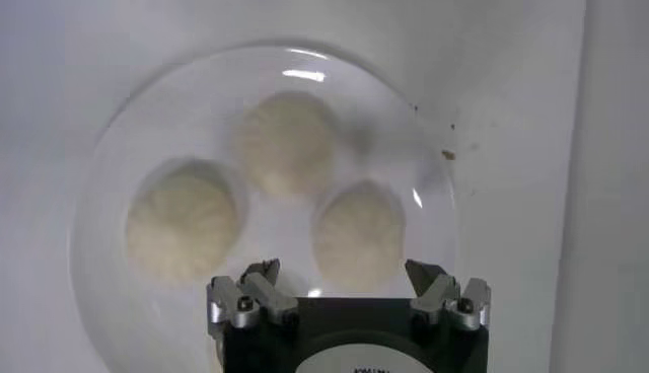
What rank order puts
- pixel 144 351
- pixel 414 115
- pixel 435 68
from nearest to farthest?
pixel 144 351 → pixel 414 115 → pixel 435 68

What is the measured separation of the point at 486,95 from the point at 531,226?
145 millimetres

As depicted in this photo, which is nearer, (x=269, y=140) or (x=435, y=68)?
(x=269, y=140)

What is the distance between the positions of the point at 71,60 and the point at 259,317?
26.8 centimetres

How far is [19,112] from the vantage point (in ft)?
0.85

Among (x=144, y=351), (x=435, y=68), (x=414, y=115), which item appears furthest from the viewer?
(x=435, y=68)

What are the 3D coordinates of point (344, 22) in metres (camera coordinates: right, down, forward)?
(0.015, -0.159, 0.318)

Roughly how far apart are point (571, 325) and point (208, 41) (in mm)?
458

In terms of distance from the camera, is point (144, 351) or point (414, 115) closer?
point (144, 351)

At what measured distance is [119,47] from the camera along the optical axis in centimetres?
27.7

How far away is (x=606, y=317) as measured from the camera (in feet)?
1.17

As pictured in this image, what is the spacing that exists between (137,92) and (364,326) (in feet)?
0.85

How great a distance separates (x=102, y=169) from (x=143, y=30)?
0.12m

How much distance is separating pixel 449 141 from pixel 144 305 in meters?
0.31

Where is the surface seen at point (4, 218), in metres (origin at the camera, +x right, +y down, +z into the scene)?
(-0.246, 0.021, 0.253)

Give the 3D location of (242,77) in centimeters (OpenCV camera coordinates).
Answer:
(-7.1, -9.3, 27.7)

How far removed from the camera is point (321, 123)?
0.30m

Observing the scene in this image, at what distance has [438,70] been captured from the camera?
336 mm

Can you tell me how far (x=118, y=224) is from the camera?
0.26 m

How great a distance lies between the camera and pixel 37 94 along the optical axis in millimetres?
262

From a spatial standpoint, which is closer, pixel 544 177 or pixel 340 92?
pixel 340 92

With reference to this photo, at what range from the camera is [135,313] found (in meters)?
0.26

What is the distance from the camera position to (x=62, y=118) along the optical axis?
0.870ft
